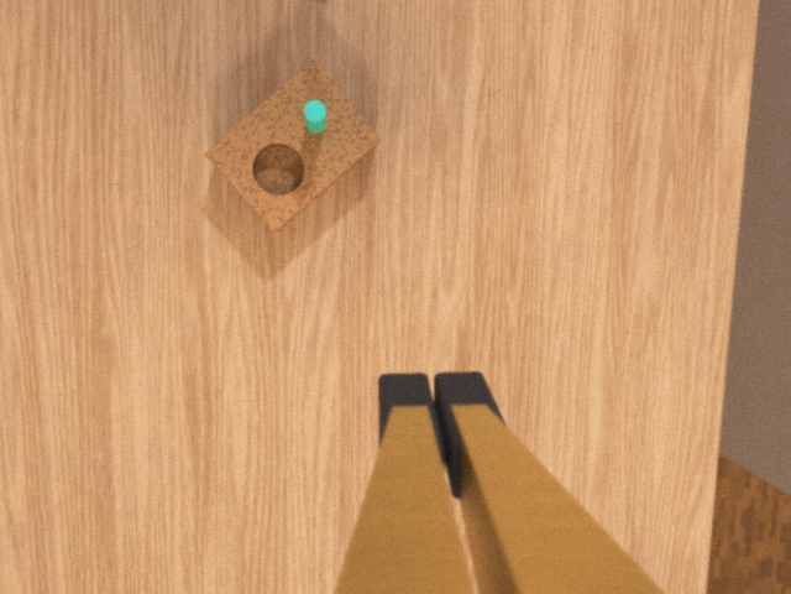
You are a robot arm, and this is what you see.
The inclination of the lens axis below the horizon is 80 degrees.
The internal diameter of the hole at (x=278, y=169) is 0.02 metres.
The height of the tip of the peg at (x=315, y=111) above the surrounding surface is 0.04 metres.
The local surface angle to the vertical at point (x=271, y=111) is 90 degrees.
